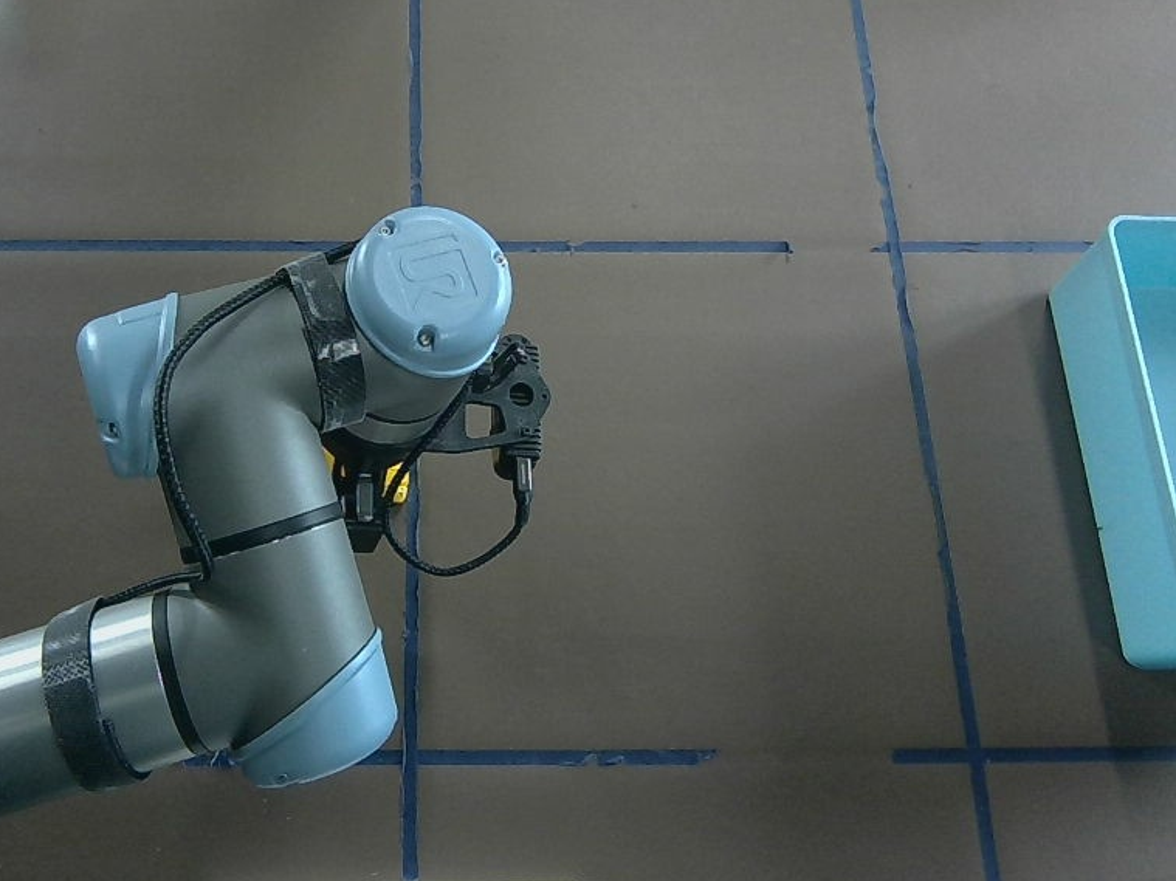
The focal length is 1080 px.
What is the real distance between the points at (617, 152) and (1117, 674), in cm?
55.1
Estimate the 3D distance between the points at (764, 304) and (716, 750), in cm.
35.2
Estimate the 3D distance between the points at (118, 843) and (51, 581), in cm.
18.9
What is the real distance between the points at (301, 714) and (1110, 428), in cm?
65.0
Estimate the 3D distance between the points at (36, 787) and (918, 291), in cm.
75.0
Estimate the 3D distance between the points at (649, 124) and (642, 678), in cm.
46.6
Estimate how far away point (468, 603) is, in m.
0.795
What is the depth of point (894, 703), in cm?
77.4
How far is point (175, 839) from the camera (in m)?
0.738
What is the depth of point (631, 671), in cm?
78.3
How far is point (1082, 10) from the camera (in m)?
0.987
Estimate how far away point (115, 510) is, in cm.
81.9
